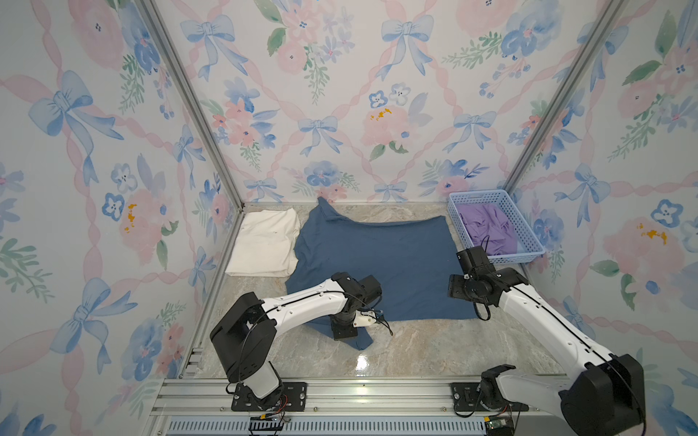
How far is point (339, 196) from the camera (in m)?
1.243
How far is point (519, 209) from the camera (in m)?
1.113
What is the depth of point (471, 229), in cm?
107.5
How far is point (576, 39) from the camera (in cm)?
77.6
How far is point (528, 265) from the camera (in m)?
1.072
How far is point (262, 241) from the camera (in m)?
1.091
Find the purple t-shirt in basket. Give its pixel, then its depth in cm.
(484, 223), 113.1 cm
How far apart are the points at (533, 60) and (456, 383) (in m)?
0.982
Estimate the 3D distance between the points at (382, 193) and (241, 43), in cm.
74.1
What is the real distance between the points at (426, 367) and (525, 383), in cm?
29.1
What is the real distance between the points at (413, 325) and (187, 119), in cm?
101.1
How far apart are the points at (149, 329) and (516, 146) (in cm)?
134.2
